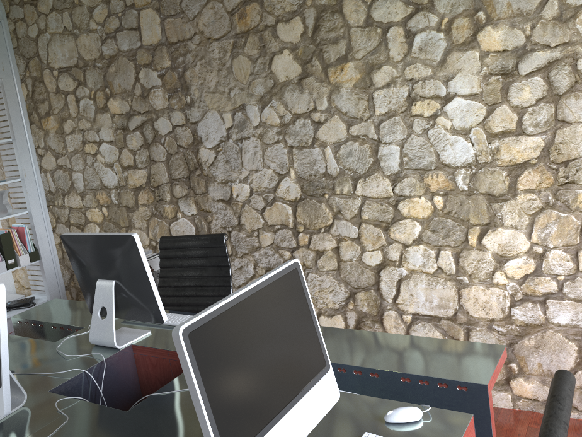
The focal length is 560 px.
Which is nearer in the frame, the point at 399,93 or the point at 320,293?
the point at 399,93

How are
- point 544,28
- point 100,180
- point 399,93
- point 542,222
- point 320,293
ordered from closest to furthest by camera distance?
point 544,28, point 542,222, point 399,93, point 320,293, point 100,180

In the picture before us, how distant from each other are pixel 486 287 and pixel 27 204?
11.4ft

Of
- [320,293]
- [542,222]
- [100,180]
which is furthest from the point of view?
[100,180]

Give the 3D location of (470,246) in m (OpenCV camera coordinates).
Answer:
(0.88, 0.13, 2.71)

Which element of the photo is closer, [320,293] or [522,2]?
[522,2]

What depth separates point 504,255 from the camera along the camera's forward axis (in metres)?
2.64

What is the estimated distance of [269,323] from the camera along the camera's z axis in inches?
55.6

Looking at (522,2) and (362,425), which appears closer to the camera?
(362,425)

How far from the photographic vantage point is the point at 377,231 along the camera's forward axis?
2.96 meters

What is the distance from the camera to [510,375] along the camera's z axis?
2765 mm

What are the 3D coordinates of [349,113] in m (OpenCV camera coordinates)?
(0.30, -0.55, 2.88)

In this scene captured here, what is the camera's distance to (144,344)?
240cm

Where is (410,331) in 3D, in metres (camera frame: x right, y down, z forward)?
(0.64, 0.60, 3.01)

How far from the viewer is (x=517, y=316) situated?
2683 mm

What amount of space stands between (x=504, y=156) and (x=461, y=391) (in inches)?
47.9

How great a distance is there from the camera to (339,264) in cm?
315

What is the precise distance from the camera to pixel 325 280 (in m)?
3.22

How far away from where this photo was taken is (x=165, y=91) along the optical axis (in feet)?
11.5

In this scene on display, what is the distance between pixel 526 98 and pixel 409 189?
0.70 m

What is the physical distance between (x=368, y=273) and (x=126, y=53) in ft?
6.95

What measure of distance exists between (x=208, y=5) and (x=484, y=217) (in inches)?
76.3

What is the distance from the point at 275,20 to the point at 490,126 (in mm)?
1275
